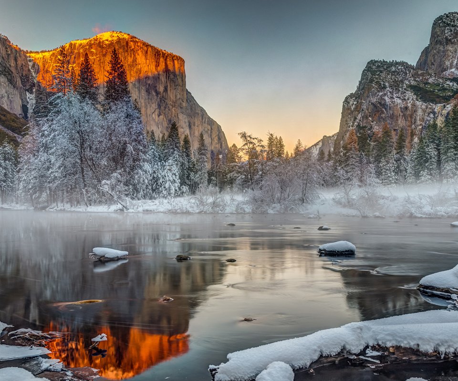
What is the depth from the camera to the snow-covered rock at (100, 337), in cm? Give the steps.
Edges: (91, 339), (107, 336)
Actual span across the view ≈ 19.8 cm
Apparent span = sqrt((107 - 91)^2 + (339 - 336)^2) = 16 px
Focal length ≈ 330 px
Depth = focal length * actual span / apparent span = 330 * 19.8 / 16 = 408.4 cm
